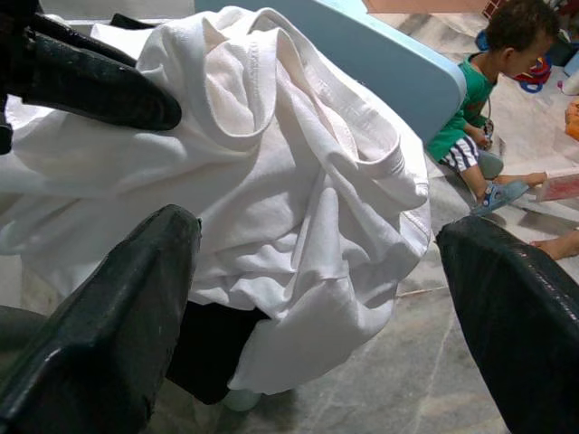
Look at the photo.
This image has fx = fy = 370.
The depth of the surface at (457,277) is 0.089 m.
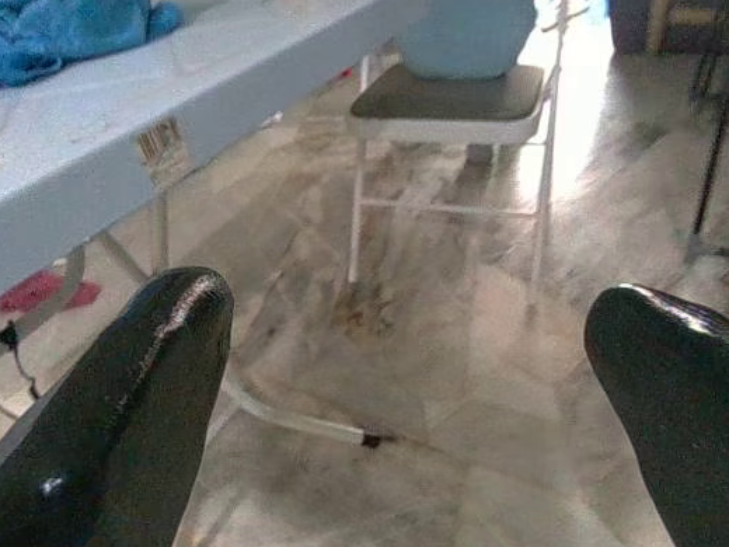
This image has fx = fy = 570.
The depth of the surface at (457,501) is 0.857 m.
